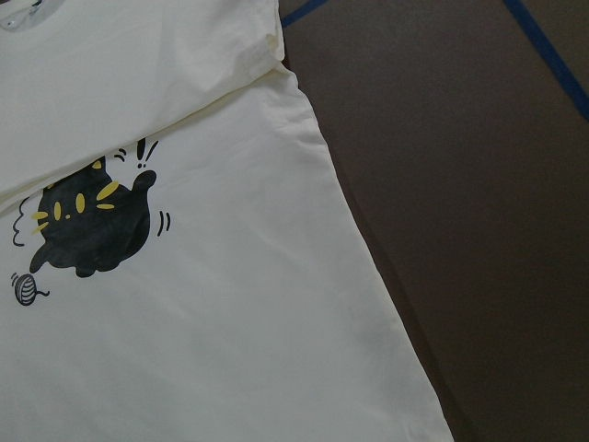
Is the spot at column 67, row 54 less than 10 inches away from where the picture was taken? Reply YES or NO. NO
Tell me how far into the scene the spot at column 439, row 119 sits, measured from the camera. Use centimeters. It's roughly 31.0 centimeters from the lens.
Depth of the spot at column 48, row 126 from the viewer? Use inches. Looks like 17.7 inches.
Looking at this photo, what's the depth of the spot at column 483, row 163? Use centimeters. Depth: 29.3 centimeters.
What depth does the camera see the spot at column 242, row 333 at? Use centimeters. The camera is 32.6 centimeters from the spot at column 242, row 333.
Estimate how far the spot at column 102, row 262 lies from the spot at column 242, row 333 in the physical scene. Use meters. Roughly 0.156 meters in a straight line.
